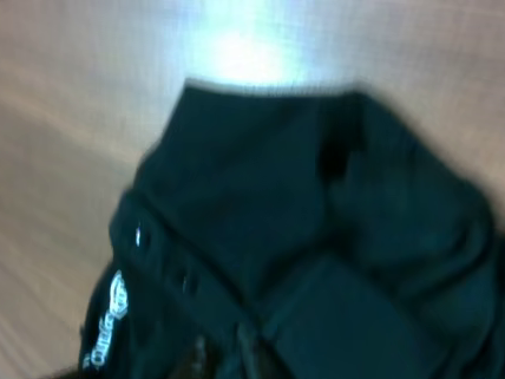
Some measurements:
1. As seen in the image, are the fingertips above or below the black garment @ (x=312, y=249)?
below
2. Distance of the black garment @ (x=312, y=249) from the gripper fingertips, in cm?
approximately 9.6 cm
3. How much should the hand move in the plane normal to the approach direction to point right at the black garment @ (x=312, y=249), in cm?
right 3.6 cm and down 2.1 cm
